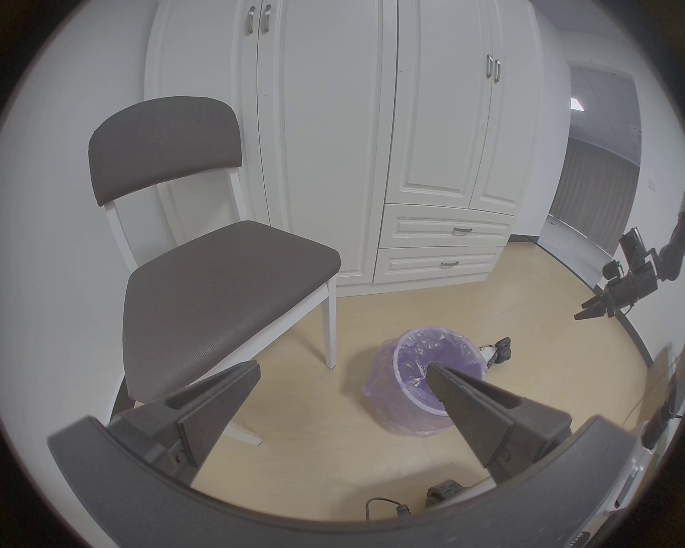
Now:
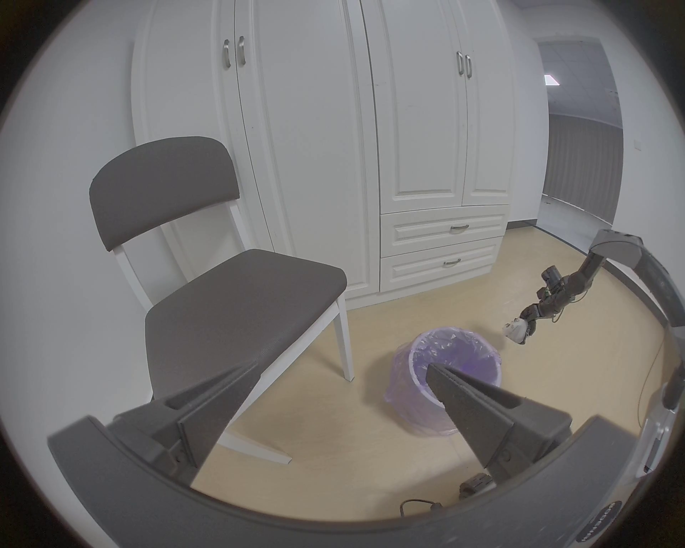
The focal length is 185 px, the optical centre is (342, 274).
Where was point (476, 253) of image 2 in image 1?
[475, 258]
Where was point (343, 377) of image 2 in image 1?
[324, 364]
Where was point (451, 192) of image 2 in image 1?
[460, 192]
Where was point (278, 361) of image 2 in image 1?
[256, 339]
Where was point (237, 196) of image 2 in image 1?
[239, 163]
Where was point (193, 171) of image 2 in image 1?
[196, 132]
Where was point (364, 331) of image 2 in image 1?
[352, 321]
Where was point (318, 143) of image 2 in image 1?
[331, 120]
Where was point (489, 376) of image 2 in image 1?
hidden
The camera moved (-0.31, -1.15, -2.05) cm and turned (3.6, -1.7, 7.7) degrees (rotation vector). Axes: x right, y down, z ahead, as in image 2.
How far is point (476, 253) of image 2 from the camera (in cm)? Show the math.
Match in image 1: (475, 258)
Lens distortion: too large to triangulate
Estimated depth: about 86.3 cm
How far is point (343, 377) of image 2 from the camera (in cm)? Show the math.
Match in image 1: (324, 364)
Lens distortion: too large to triangulate
Estimated depth: about 60.3 cm
